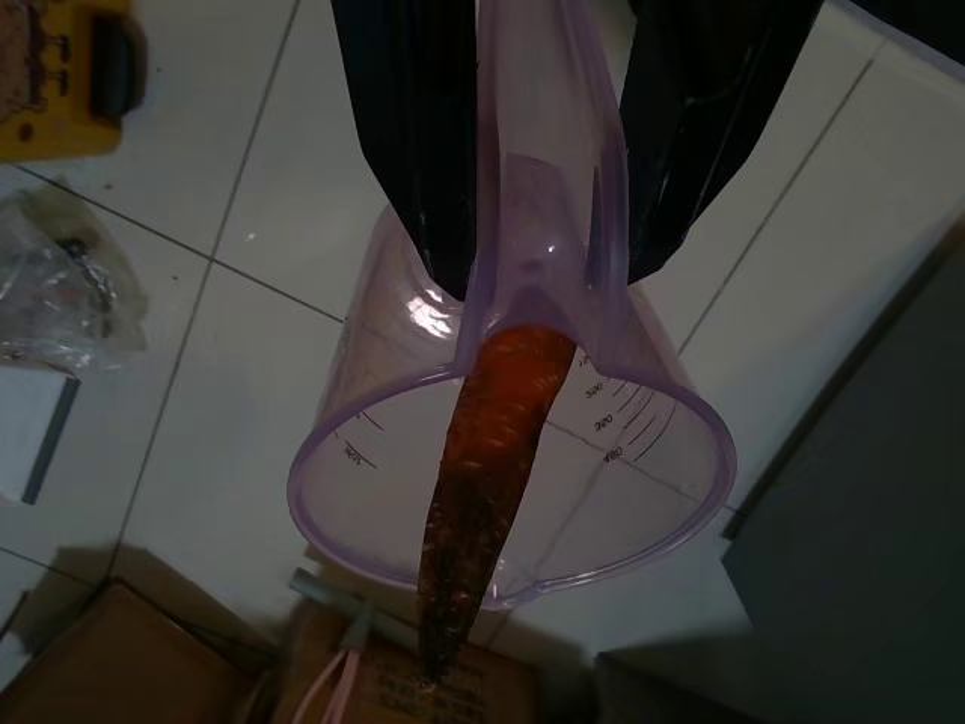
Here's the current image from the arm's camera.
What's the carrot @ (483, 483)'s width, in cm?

1.5 cm.

